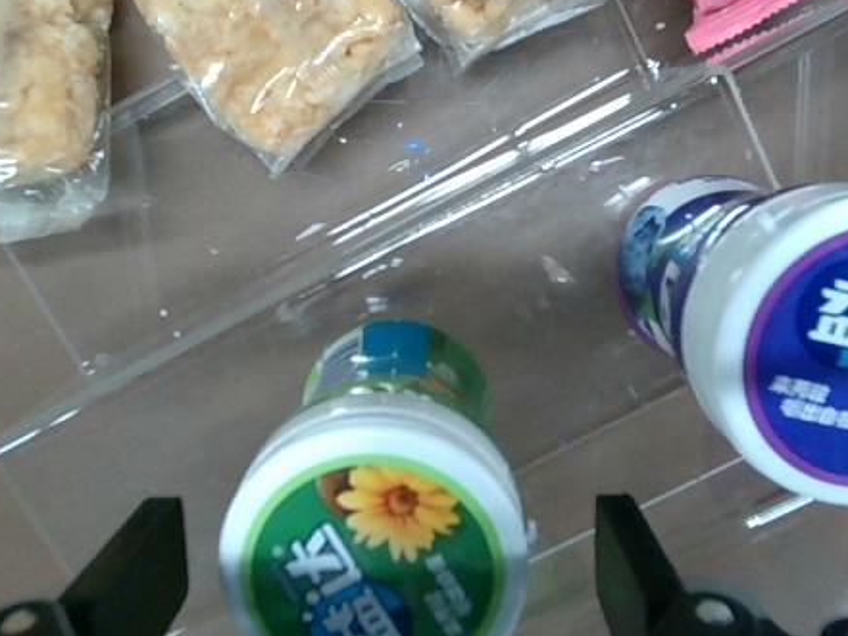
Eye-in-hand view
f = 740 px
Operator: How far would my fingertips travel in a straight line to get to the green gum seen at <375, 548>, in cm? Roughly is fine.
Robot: 3 cm
